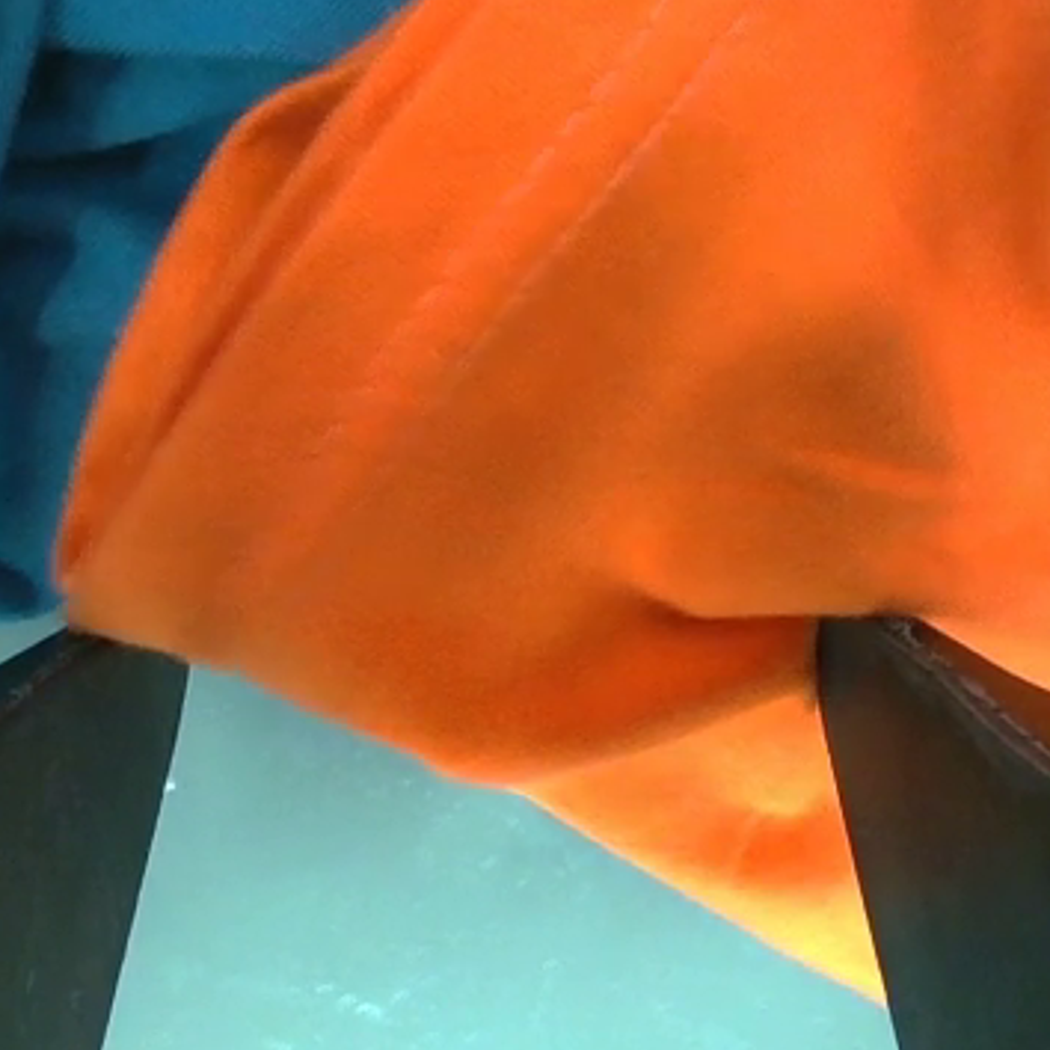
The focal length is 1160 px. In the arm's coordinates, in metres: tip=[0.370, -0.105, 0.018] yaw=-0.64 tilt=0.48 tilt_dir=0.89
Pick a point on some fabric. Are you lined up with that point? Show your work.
Fabric: pixel (876, 203)
Where the gripper would land: (494, 613)
Error right in the picture: about 0.036 m
Error up in the picture: about 0.055 m
Picture right, in the arm's axes = (cos(yaw), sin(yaw)) = (cos(-0.64), sin(-0.64)) = (0.802, -0.597)
Picture up, in the arm's axes = (-sin(yaw), cos(yaw)) = (0.597, 0.802)
Move = error right * picture right + error up * picture up = 0.036 * (0.802, -0.597) + 0.055 * (0.597, 0.802) = (0.062, 0.023) m
New position = tip + move = (0.370, -0.105) + (0.062, 0.023) = (0.432, -0.082) m
Distance to move = sqrt(0.062^2 + 0.023^2) = 0.066 m
Lined up (within 0.02 m)? 0.066 >= 0.02, so no
